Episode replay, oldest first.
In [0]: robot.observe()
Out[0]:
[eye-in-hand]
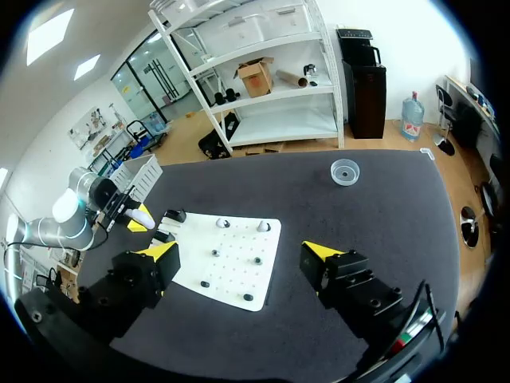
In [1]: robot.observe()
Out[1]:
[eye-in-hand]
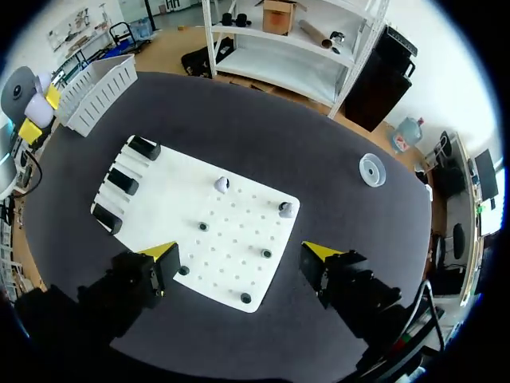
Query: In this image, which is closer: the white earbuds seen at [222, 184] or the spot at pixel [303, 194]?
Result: The white earbuds seen at [222, 184]
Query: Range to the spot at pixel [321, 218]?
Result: Roughly 0.21 metres
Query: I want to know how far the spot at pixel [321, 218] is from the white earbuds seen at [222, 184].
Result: Roughly 0.14 metres
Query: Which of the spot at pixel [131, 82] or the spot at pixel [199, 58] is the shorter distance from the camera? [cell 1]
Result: The spot at pixel [131, 82]
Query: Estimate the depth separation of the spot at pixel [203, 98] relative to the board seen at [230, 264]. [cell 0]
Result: Roughly 1.09 metres
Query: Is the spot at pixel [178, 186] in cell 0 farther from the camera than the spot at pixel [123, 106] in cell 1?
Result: Yes
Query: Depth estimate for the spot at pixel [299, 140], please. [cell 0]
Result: Roughly 1.60 metres
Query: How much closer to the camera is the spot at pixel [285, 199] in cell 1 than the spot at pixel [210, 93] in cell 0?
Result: 2.79 metres
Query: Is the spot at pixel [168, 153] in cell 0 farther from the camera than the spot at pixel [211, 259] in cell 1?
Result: Yes
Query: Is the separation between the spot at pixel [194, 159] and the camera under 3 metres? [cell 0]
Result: Yes
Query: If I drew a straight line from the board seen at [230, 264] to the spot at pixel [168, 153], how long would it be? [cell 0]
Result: Roughly 2.79 metres
